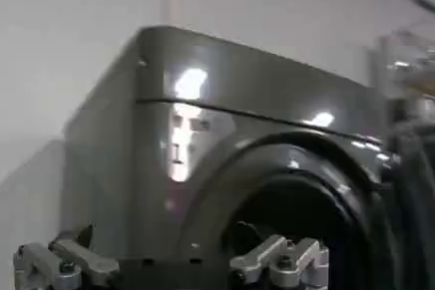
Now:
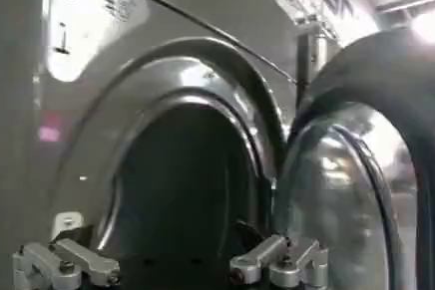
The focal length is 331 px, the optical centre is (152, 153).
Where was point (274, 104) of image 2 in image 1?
[368, 173]
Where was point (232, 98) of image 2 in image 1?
[320, 173]
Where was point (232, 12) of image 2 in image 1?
[310, 104]
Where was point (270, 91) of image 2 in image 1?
[361, 162]
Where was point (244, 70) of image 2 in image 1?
[329, 148]
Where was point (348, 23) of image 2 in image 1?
out of view
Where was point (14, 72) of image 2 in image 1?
[149, 179]
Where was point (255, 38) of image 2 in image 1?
[338, 119]
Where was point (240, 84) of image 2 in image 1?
[327, 160]
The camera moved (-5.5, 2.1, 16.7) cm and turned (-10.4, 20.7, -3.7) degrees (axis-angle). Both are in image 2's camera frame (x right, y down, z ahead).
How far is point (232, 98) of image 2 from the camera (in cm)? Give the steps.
Match in image 1: (320, 173)
Lens distortion: small
Corrected for the turn = (320, 173) rotated by (10.4, -20.7, 3.7) degrees = (189, 119)
Shift in x = 189 - 232 = -43 px
Pixels from centre = 189 - 152 = 37 px
Depth = (focal length · move right - pixels from centre · move ahead) / shift = (331 · (-5.5) - 37 · 16.7) / (-43) = (-1820.5 - 617.9) / (-43) = -2438.4 / (-43) = 56.7 cm
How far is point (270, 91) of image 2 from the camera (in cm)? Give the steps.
Match in image 1: (361, 162)
Lens distortion: small
Corrected for the turn = (361, 162) rotated by (10.4, -20.7, 3.7) degrees = (222, 112)
Shift in x = 222 - 270 = -48 px
Pixels from centre = 222 - 152 = 70 px
Depth = (focal length · move right - pixels from centre · move ahead) / shift = (331 · (-5.5) - 70 · 16.7) / (-48) = (-1820.5 - 1169) / (-48) = -2989.5 / (-48) = 62.3 cm
